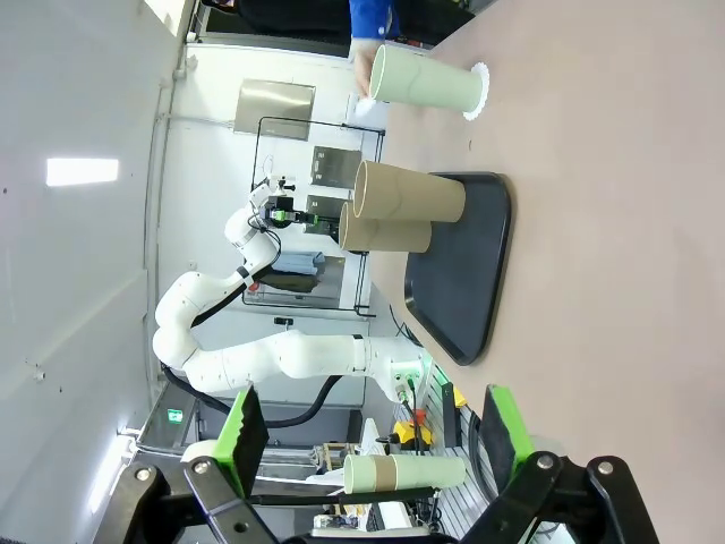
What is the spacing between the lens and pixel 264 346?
1011mm

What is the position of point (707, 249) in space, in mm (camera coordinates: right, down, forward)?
(229, -22, 210)

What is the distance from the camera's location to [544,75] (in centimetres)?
40.1

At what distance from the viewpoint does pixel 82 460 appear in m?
2.562

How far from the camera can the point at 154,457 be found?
3.226 meters

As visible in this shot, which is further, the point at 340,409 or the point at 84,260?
the point at 340,409

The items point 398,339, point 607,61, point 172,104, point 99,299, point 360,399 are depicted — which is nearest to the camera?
point 607,61

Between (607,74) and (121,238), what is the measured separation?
3797 mm

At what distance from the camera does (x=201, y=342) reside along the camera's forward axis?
432.3cm

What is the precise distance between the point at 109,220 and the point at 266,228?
2.618m

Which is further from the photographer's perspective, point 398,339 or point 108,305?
point 108,305

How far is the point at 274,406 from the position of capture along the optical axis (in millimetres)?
4646

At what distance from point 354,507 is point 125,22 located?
349.5cm

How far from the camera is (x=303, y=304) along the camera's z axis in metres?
4.424

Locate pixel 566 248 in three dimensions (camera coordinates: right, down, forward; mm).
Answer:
(194, -33, 369)

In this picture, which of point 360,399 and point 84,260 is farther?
point 360,399

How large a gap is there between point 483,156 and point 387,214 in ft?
0.531

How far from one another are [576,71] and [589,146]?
0.089m

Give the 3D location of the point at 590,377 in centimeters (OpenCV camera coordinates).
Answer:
(19.5, 8.4, 31.9)

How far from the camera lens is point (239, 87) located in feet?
12.646

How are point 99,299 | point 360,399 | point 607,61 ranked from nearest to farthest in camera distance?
1. point 607,61
2. point 99,299
3. point 360,399

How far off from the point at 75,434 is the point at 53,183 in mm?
1908

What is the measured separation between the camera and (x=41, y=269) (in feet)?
6.640
